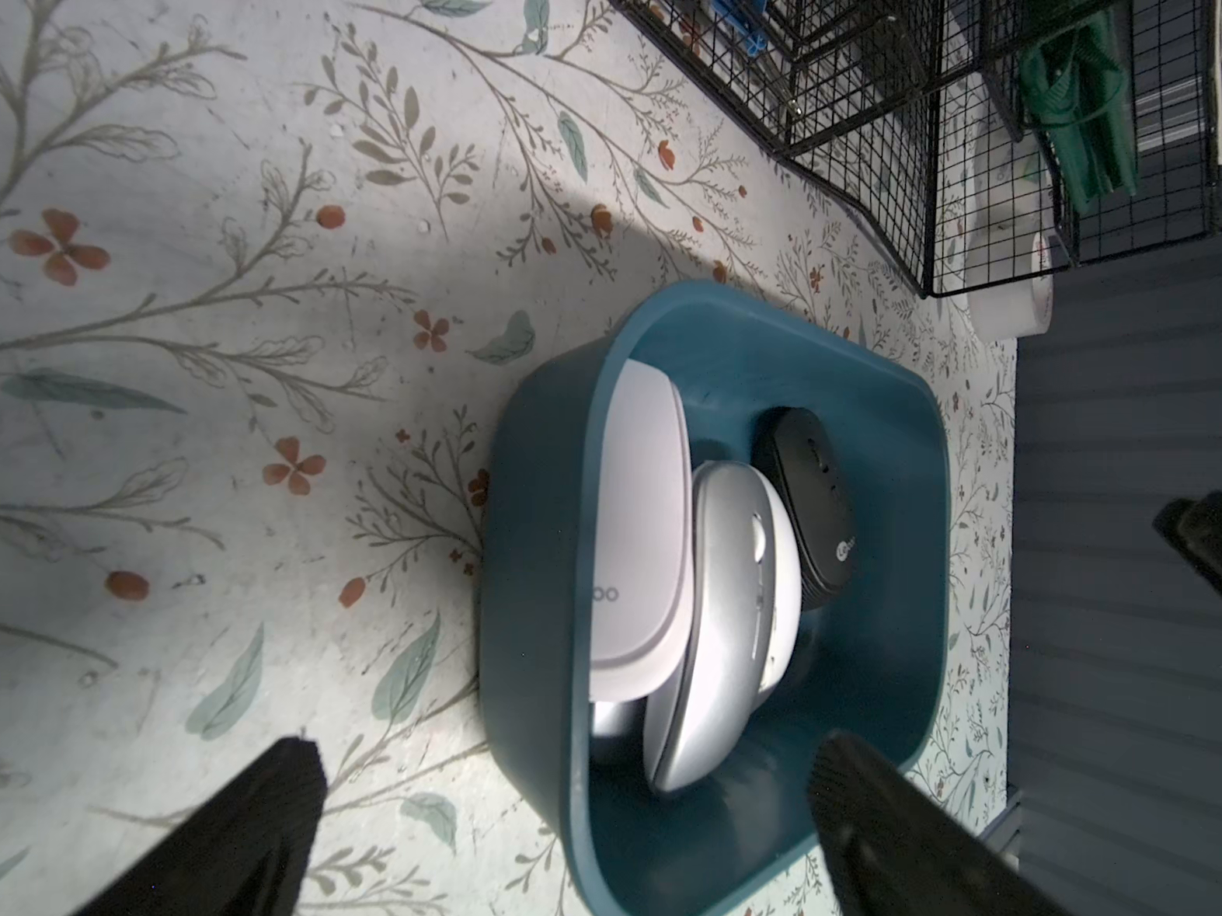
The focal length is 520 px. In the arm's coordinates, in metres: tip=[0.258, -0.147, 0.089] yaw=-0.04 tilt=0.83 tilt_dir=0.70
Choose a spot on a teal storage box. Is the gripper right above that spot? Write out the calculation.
Teal storage box: at (666, 859)
Where the gripper would land: (396, 658)
Offset right in the picture ≈ 0.064 m
Offset up in the picture ≈ -0.057 m
Picture right, in the arm's axes = (cos(yaw), sin(yaw)) = (cos(-0.04), sin(-0.04)) = (0.999, -0.040)
Picture up, in the arm's axes = (-sin(yaw), cos(yaw)) = (0.040, 0.999)
Move = offset right * picture right + offset up * picture up = 0.064 * (0.999, -0.040) + (-0.057) * (0.040, 0.999) = (0.062, -0.060) m
Target = tip + move = (0.258, -0.147) + (0.062, -0.060) = (0.320, -0.207) m
Distance to move = sqrt(0.062^2 + (-0.060)^2) = 0.086 m
Lined up (within 0.02 m)? 0.086 >= 0.02, so no
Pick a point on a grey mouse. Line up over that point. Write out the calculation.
Grey mouse: at (702, 704)
Where the gripper would land: (396, 658)
Offset right in the picture ≈ 0.081 m
Offset up in the picture ≈ -0.018 m
Picture right, in the arm's axes = (cos(yaw), sin(yaw)) = (cos(-0.04), sin(-0.04)) = (0.999, -0.040)
Picture up, in the arm's axes = (-sin(yaw), cos(yaw)) = (0.040, 0.999)
Move = offset right * picture right + offset up * picture up = 0.081 * (0.999, -0.040) + (-0.018) * (0.040, 0.999) = (0.080, -0.021) m
Target = tip + move = (0.258, -0.147) + (0.080, -0.021) = (0.338, -0.168) m
Distance to move = sqrt(0.080^2 + (-0.021)^2) = 0.083 m
Lined up to begin with (within 0.02 m)? 0.083 >= 0.02, so no
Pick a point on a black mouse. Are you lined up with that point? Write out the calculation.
Black mouse: at (795, 461)
Where the gripper would land: (396, 658)
Offset right in the picture ≈ 0.188 m
Offset up in the picture ≈ 0.060 m
Picture right, in the arm's axes = (cos(yaw), sin(yaw)) = (cos(-0.04), sin(-0.04)) = (0.999, -0.040)
Picture up, in the arm's axes = (-sin(yaw), cos(yaw)) = (0.040, 0.999)
Move = offset right * picture right + offset up * picture up = 0.188 * (0.999, -0.040) + 0.060 * (0.040, 0.999) = (0.190, 0.052) m
Target = tip + move = (0.258, -0.147) + (0.190, 0.052) = (0.448, -0.095) m
Distance to move = sqrt(0.190^2 + 0.052^2) = 0.197 m
Lined up (within 0.02 m)? 0.197 >= 0.02, so no
